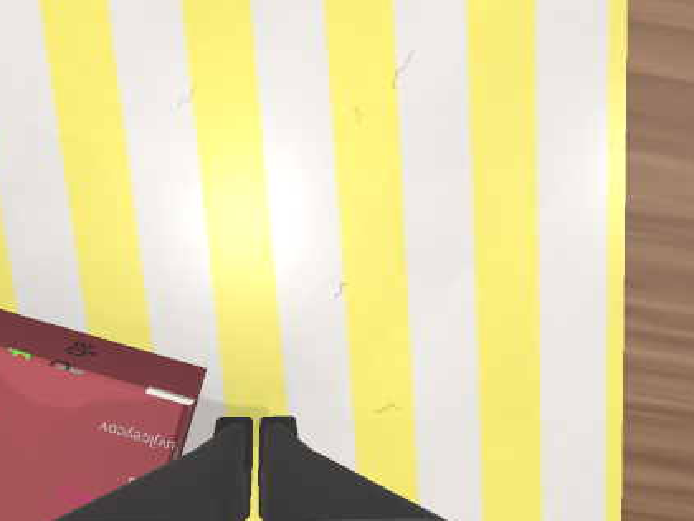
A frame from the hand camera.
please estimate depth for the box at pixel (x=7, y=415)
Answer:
10.5 cm
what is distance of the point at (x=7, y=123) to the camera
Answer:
11.8 cm
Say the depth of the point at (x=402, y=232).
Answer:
13.6 cm
